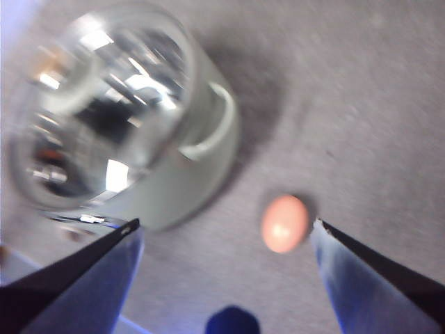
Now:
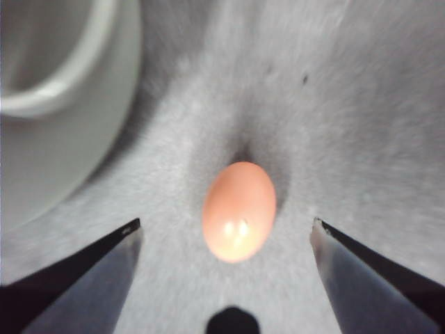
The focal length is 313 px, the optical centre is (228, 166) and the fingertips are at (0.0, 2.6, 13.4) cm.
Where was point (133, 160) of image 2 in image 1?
[227, 198]
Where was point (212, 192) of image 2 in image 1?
[268, 213]
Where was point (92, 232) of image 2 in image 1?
[199, 238]
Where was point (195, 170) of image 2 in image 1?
[261, 205]
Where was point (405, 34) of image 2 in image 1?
[391, 130]
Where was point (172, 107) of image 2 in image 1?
[252, 169]
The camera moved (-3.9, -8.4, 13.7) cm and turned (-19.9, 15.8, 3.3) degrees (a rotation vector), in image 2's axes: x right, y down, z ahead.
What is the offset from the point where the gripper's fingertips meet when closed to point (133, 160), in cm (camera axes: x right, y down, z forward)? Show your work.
Match in image 1: (227, 198)
Lens distortion: small
With the camera's turn undone = (227, 198) rotated by (19.9, -15.8, -3.3) degrees = (135, 89)
Disparity in y = 89 − 160 = -71 px
Pixels from centre = 89 − 166 = -77 px
Depth = (focal length × move down − pixels from centre × move ahead) ÷ disparity = (313 × (-8.4) − (-77) × 13.7) ÷ (-71) = (-2629.2 − (-1054.9)) ÷ (-71) = -1574.3 ÷ (-71) = 22.2 cm
Right of the camera = (x − centre x) × depth ÷ focal length = (133 − 228) × 22.2 ÷ 313 = -6.7 cm
Down from the camera = (y − centre y) × depth ÷ focal length = (160 − 166) × 22.2 ÷ 313 = -0.4 cm
From the fingertips = (right, down, depth) − fingertips = (-6.7, -0.4, 22.2) − (0.0, 2.6, 13.4) = (-6.7, -3.0, 8.8) cm
Between the fingers? no
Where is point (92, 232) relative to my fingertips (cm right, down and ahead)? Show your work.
Match in image 1: (199, 238)
Lens distortion: small
With the camera's turn undone = (199, 238) rotated by (19.9, -15.8, -3.3) degrees = (109, 133)
Disparity in y = 133 − 232 = -99 px
Pixels from centre = 133 − 166 = -33 px
Depth = (focal length × move down − pixels from centre × move ahead) ÷ disparity = (313 × (-8.4) − (-33) × 13.7) ÷ (-99) = (-2629.2 − (-452.1)) ÷ (-99) = -2177.1 ÷ (-99) = 22.0 cm
Right of the camera = (x − centre x) × depth ÷ focal length = (92 − 228) × 22.0 ÷ 313 = -9.6 cm
Down from the camera = (y − centre y) × depth ÷ focal length = (232 − 166) × 22.0 ÷ 313 = 4.6 cm
From the fingertips = (right, down, depth) − fingertips = (-9.6, 4.6, 22.0) − (0.0, 2.6, 13.4) = (-9.6, 2.0, 8.6) cm
Between the fingers? no
